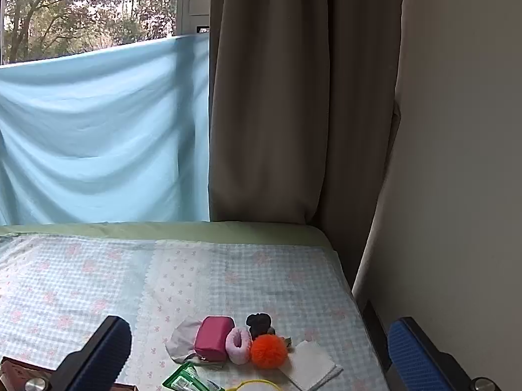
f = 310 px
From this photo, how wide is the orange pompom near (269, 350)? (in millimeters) From the image, the width of the orange pompom near (269, 350) is estimated at 72 millimeters.
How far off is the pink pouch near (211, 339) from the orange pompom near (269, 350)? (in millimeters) The actual distance between the orange pompom near (269, 350) and the pink pouch near (211, 339) is close to 124 millimeters.
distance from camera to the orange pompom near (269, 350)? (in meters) The distance from the camera to the orange pompom near (269, 350) is 0.564 meters.
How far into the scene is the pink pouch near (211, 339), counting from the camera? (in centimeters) Along the camera's viewing axis, the pink pouch near (211, 339) is 60.1 centimeters out.
